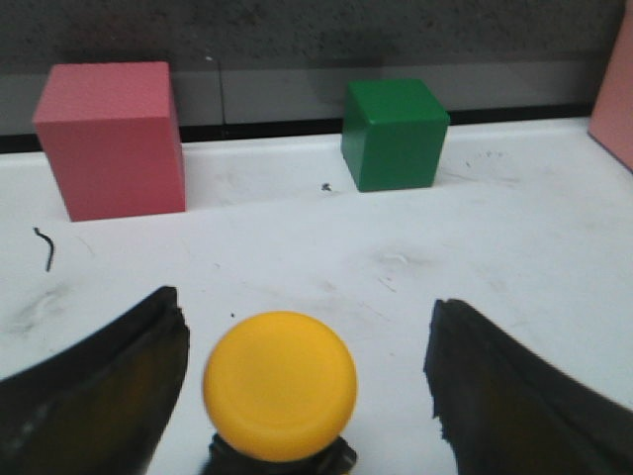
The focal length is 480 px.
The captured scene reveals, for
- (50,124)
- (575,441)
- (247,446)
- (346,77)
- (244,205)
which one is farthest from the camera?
(346,77)

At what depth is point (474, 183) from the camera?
31.3 centimetres

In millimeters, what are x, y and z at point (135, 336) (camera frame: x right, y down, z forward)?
(-33, 22, 88)

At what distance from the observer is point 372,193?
0.975 ft

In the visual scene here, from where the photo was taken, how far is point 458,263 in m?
0.258

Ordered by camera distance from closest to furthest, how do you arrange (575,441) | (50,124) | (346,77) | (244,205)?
(575,441)
(50,124)
(244,205)
(346,77)

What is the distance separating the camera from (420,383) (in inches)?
7.99

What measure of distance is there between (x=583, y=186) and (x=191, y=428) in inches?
10.81

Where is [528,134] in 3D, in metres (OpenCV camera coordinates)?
(0.156, -0.060, 0.360)

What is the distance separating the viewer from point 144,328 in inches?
3.62

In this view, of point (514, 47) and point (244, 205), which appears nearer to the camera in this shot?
point (244, 205)

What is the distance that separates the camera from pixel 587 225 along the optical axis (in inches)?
11.35

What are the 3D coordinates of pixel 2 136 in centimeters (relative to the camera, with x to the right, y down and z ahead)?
(-19.4, -4.9, 30.2)

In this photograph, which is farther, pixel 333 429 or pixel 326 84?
pixel 326 84

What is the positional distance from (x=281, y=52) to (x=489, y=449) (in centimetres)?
25.8

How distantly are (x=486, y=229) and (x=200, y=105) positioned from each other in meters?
0.194

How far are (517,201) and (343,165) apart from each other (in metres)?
0.110

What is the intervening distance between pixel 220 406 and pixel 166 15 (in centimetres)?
22.8

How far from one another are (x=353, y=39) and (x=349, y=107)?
0.042 metres

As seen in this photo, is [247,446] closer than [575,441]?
No

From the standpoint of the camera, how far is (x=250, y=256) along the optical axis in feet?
0.824

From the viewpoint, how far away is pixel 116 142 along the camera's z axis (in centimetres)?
23.5

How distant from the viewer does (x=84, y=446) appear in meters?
0.073
